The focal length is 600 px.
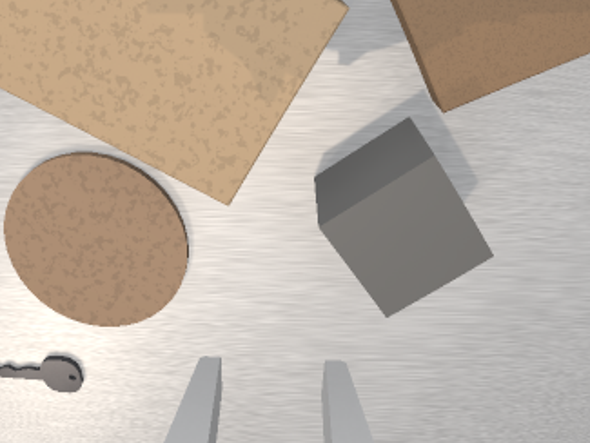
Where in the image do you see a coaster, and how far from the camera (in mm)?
(97, 238), 248 mm

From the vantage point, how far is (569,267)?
0.852ft

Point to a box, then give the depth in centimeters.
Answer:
(89, 0), 18.0 centimeters

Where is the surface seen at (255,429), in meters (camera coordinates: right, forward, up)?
(-0.021, 0.302, -0.110)

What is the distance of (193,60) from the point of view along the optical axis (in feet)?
0.622

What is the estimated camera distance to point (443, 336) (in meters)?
0.276

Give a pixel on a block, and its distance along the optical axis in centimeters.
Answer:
[398, 218], 19.8 centimeters

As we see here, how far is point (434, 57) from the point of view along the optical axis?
19.8 centimetres

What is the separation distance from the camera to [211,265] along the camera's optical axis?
25.8 centimetres

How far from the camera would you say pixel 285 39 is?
0.613 feet

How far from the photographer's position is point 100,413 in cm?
29.9

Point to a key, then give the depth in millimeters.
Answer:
(49, 371), 281 millimeters

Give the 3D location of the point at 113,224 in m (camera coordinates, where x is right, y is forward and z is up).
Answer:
(-0.077, 0.245, -0.001)

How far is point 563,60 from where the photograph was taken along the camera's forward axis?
0.648ft
